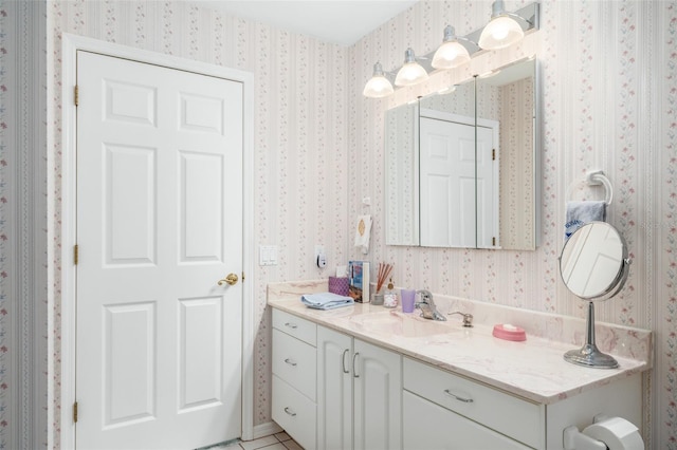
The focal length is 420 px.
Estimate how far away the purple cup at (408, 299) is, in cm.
225.6
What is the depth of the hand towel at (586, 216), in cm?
150.2
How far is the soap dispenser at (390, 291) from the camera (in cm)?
241.2
